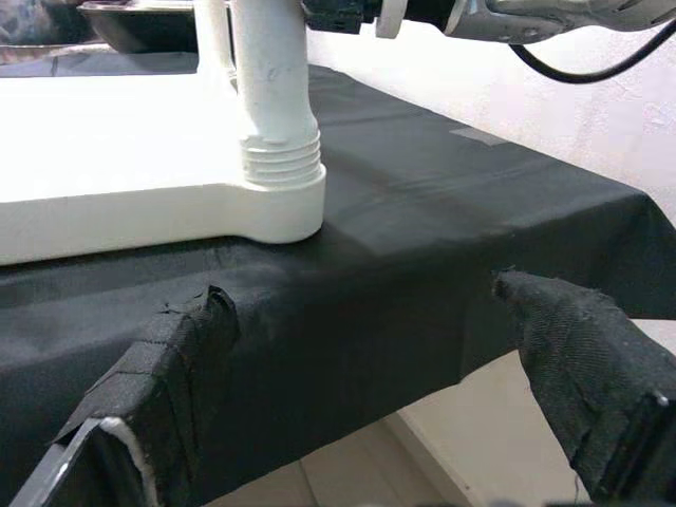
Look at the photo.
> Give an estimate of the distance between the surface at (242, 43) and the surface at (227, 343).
181 millimeters
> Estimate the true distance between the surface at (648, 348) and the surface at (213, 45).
534 millimeters
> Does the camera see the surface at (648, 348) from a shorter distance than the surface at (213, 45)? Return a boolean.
true
